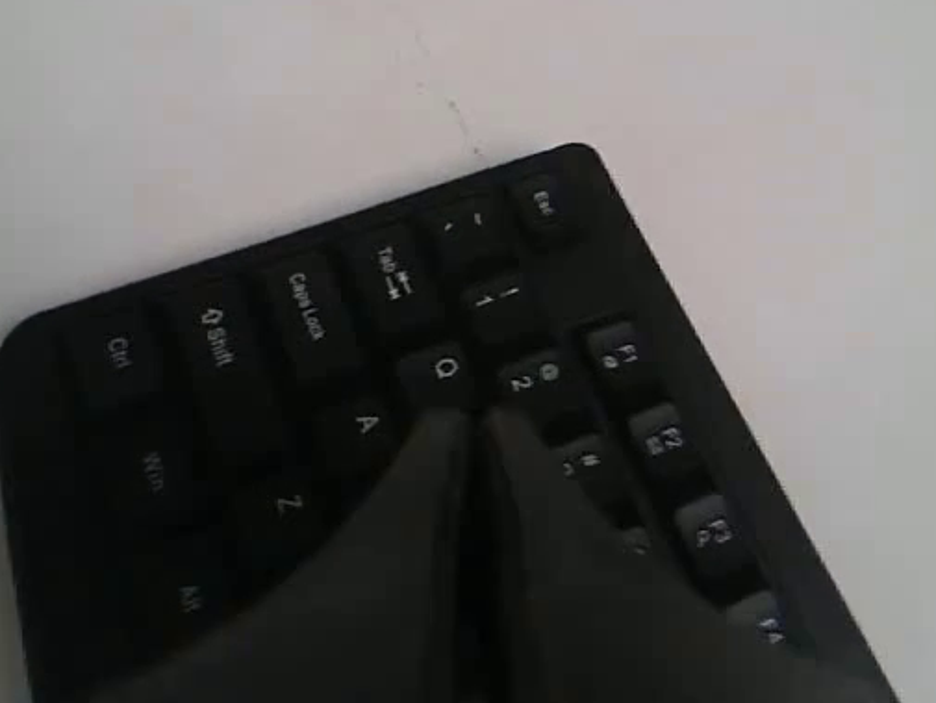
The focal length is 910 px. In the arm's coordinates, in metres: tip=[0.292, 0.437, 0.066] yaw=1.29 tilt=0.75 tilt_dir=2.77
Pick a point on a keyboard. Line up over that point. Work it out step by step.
Keyboard: pixel (197, 418)
Going straight down, the gripper lands at: (424, 564)
Offset right in the picture ≈ -0.047 m
Offset up in the picture ≈ 0.025 m
Picture right, in the arm's axes = (cos(yaw), sin(yaw)) = (cos(1.29), sin(1.29)) = (0.277, 0.961)
Picture up, in the arm's axes = (-sin(yaw), cos(yaw)) = (-0.961, 0.277)
Move = offset right · picture right + offset up · picture up = -0.047 · (0.277, 0.961) + 0.025 · (-0.961, 0.277) = (-0.037, -0.038) m
Goal = tip + move = (0.292, 0.437) + (-0.037, -0.038) = (0.255, 0.399) m
Length of the move = √((-0.037)² + (-0.038)²) = 0.053 m
Lined up already (within 0.02 m)? 0.053 ≥ 0.02, so no
